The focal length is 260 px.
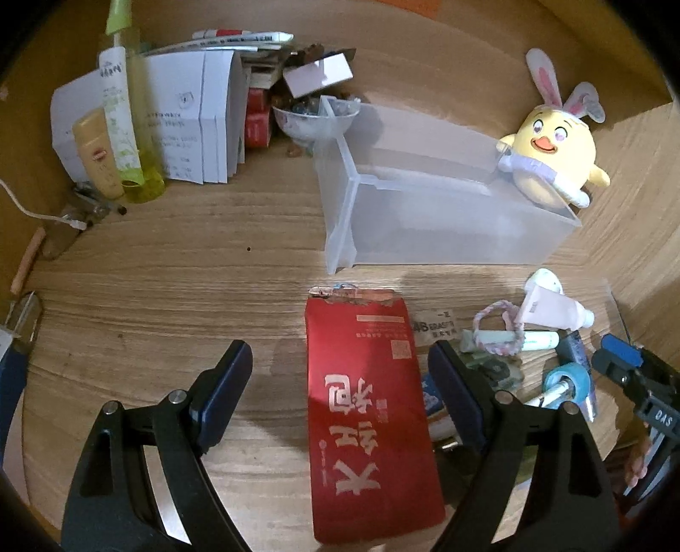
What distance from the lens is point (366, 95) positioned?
12.24 inches

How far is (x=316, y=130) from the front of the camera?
0.242 m

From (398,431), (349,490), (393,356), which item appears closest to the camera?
(349,490)

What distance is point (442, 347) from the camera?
9.7cm

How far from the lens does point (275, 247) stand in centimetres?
19.0

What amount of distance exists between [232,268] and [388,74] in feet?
1.095

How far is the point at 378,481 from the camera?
78 millimetres

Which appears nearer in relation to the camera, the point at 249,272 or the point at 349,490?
the point at 349,490

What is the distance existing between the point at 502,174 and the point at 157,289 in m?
0.412

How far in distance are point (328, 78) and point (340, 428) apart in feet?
1.024

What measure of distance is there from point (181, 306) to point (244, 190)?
0.423 ft

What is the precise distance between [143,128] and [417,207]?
0.794 feet

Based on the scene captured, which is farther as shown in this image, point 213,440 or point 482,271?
point 482,271

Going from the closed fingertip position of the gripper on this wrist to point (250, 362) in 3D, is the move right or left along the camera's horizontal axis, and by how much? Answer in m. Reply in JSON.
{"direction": "left", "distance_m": 0.038}

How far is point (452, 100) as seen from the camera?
0.318m

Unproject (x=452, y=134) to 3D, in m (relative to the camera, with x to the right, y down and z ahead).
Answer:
(0.135, -0.168, 0.261)

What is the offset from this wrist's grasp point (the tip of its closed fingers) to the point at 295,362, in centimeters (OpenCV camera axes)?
(-2.5, 1.5, 1.1)

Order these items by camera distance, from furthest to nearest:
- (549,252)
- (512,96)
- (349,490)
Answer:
(512,96) > (549,252) > (349,490)

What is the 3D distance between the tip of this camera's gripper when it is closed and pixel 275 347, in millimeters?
41

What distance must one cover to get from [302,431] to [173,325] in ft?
0.333

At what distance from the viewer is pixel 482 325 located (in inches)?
7.01

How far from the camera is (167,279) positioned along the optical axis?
0.516ft

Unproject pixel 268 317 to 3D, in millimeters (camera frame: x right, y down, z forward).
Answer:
(-44, 27, 155)

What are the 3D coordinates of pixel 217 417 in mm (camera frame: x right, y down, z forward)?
(-39, 45, 68)

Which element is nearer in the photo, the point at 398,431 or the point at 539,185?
the point at 398,431

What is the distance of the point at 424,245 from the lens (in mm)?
181

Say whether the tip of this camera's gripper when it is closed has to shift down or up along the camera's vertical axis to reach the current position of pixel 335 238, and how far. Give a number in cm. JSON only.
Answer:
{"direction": "up", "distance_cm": 5.7}
